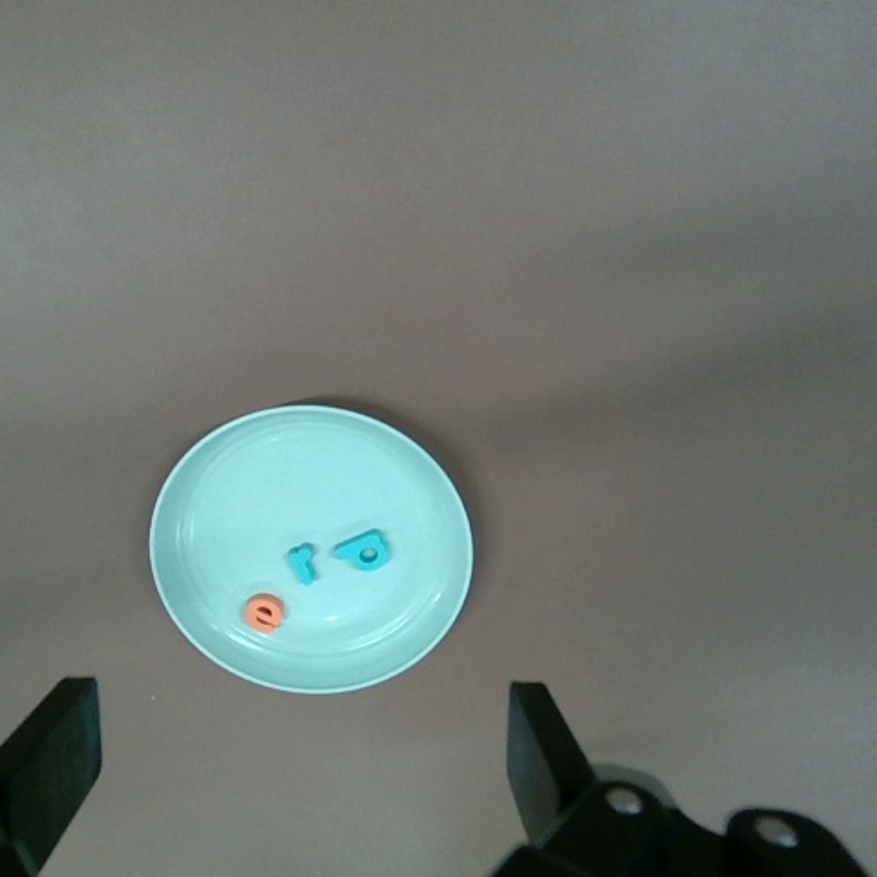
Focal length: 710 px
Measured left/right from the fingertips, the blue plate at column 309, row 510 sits 1.6 centimetres to the left.
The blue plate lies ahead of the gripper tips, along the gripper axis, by 28.1 centimetres.
